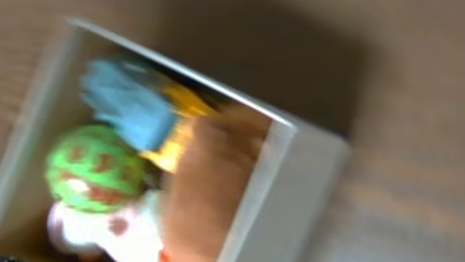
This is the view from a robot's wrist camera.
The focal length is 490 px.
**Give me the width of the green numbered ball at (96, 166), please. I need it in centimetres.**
About 6.2 cm, judging by the image.

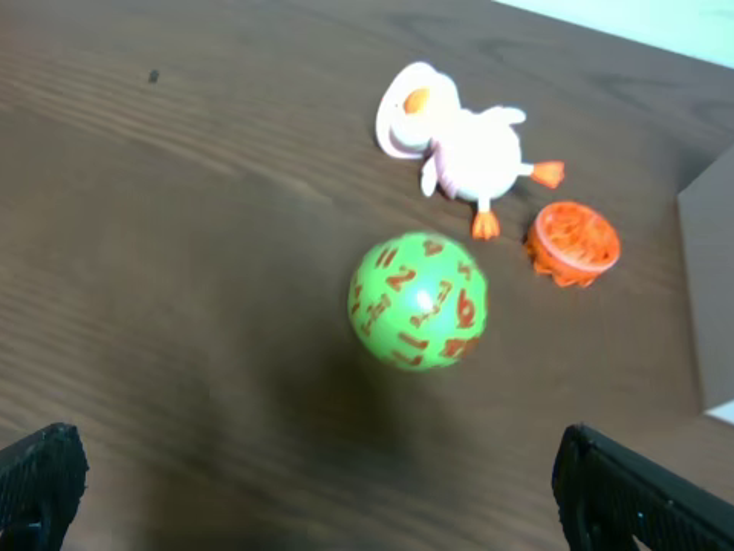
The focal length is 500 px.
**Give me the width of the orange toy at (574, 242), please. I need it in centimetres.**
About 4.9 cm, judging by the image.

